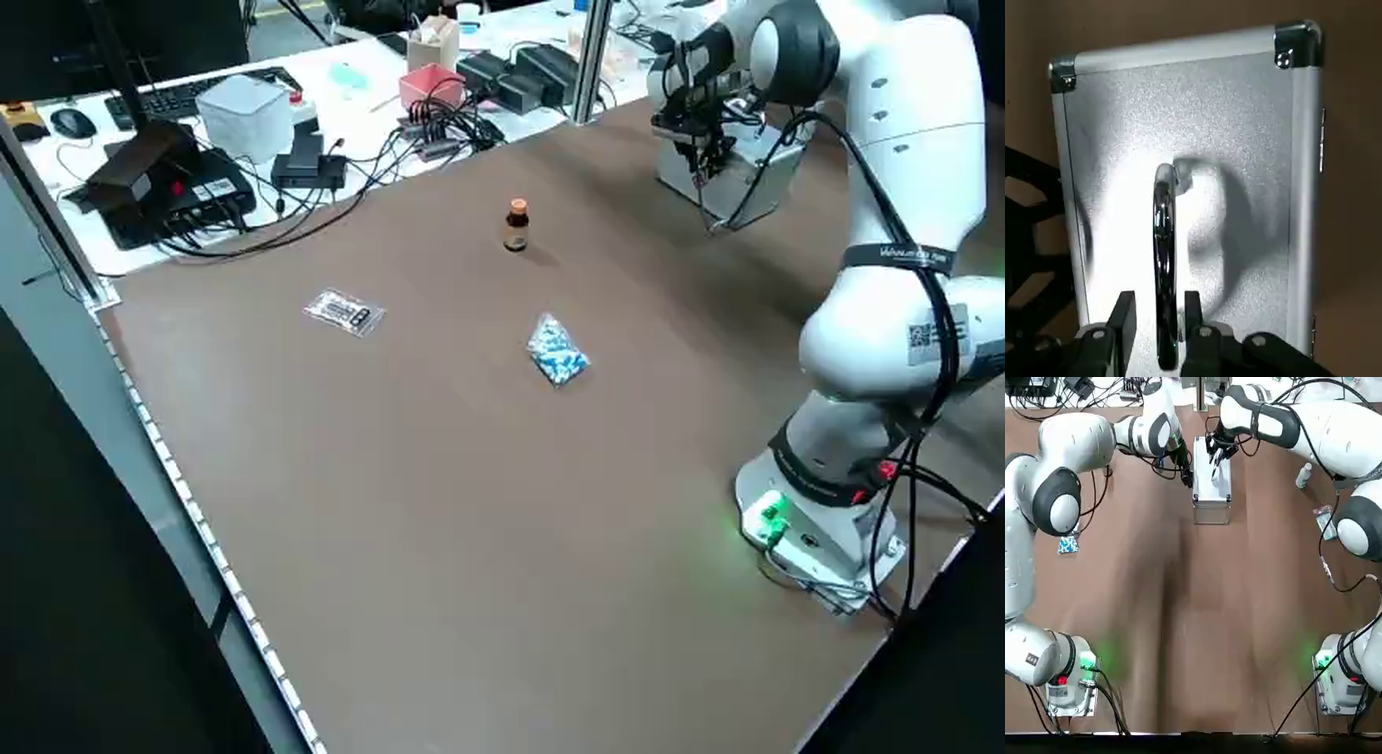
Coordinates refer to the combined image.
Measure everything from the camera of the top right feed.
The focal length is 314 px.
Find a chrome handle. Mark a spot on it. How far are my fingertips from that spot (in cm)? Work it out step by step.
Where the fingertips would meet: pixel (1161, 305), depth ≈ 15.6 cm
Chrome handle: pixel (1164, 243), depth ≈ 13.4 cm
Ahead = object depth - fingertip depth = 13.4 - 15.6 = -2.2 cm
Right of the fingertips ≈ 0.2 cm
Down from the fingertips ≈ -3.4 cm
Total distance = √(ahead² + right² + down²) = √((-2.2)² + 0.2² + (-3.4)²) = 4.1 cm
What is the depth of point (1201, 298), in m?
0.189
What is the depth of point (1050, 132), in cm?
38.7
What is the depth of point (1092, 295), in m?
0.212
